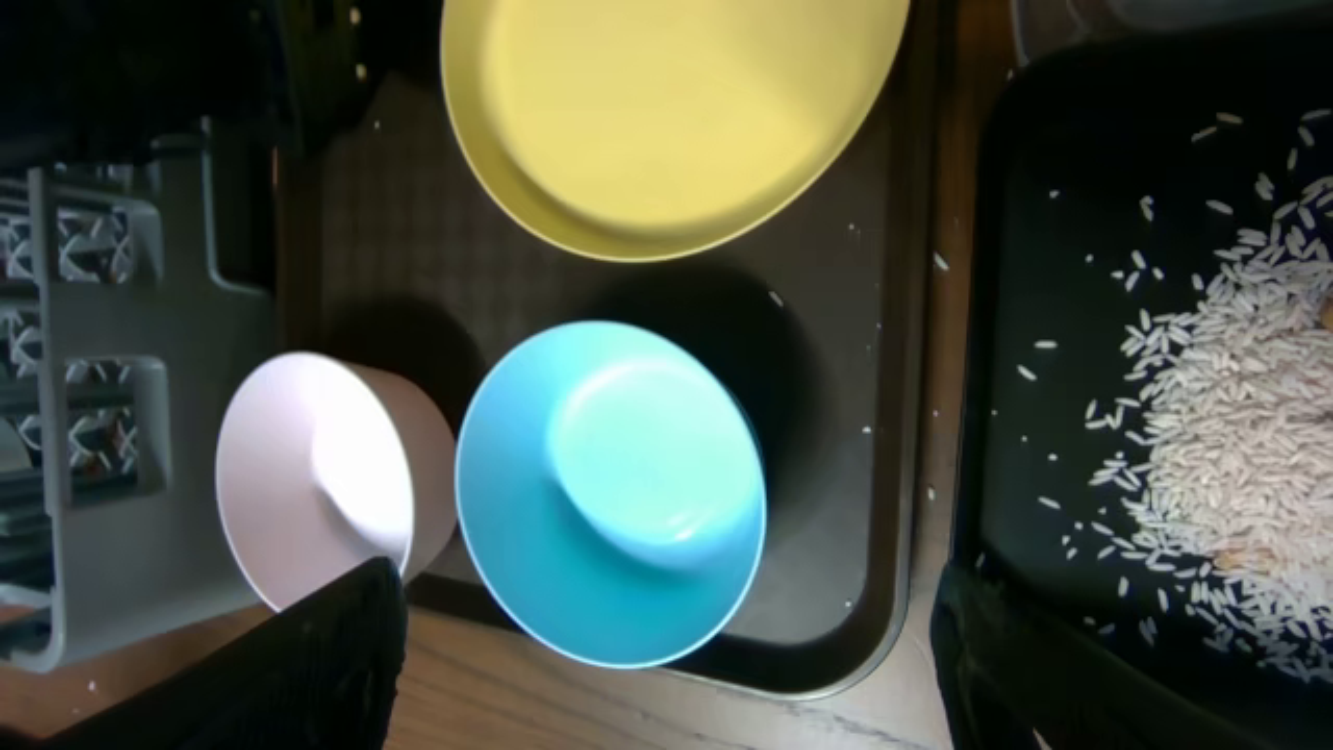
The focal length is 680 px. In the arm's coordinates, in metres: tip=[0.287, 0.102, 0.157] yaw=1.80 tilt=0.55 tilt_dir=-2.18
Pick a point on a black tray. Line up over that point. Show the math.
Black tray: pixel (1098, 115)
Where the gripper would land: (835, 455)
Error right in the image ≈ 0.082 m
Error up in the image ≈ 0.113 m
Image right, in the arm's axes = (cos(yaw), sin(yaw)) = (cos(1.80), sin(1.80)) = (-0.227, 0.974)
Image up, in the arm's axes = (-sin(yaw), cos(yaw)) = (-0.974, -0.227)
Move = error right × image right + error up × image up = 0.082 × (-0.227, 0.974) + 0.113 × (-0.974, -0.227) = (-0.129, 0.054) m
New position = tip + move = (0.287, 0.102) + (-0.129, 0.054) = (0.158, 0.156) m
Distance to move = √((-0.129)² + 0.054²) = 0.140 m
Lined up already (within 0.02 m)? 0.140 ≥ 0.02, so no
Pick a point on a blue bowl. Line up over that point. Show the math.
Blue bowl: pixel (609, 480)
Where the gripper would land: (835, 455)
Error right in the image ≈ -0.091 m
Error up in the image ≈ -0.016 m
Image right, in the arm's axes = (cos(yaw), sin(yaw)) = (cos(1.80), sin(1.80)) = (-0.227, 0.974)
Image up, in the arm's axes = (-sin(yaw), cos(yaw)) = (-0.974, -0.227)
Move = error right × image right + error up × image up = -0.091 × (-0.227, 0.974) + (-0.016) × (-0.974, -0.227) = (0.036, -0.085) m
New position = tip + move = (0.287, 0.102) + (0.036, -0.085) = (0.323, 0.017) m
Distance to move = √(0.036² + (-0.085)²) = 0.092 m
Lined up already (within 0.02 m)? 0.092 ≥ 0.02, so no
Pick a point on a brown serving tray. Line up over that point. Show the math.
Brown serving tray: pixel (423, 284)
Where the gripper would land: (835, 455)
Error right in the image ≈ -0.189 m
Error up in the image ≈ 0.069 m
Image right, in the arm's axes = (cos(yaw), sin(yaw)) = (cos(1.80), sin(1.80)) = (-0.227, 0.974)
Image up, in the arm's axes = (-sin(yaw), cos(yaw)) = (-0.974, -0.227)
Move = error right × image right + error up × image up = -0.189 × (-0.227, 0.974) + 0.069 × (-0.974, -0.227) = (-0.024, -0.200) m
New position = tip + move = (0.287, 0.102) + (-0.024, -0.200) = (0.263, -0.098) m
Distance to move = √((-0.024)² + (-0.200)²) = 0.201 m
Lined up already (within 0.02 m)? 0.201 ≥ 0.02, so no
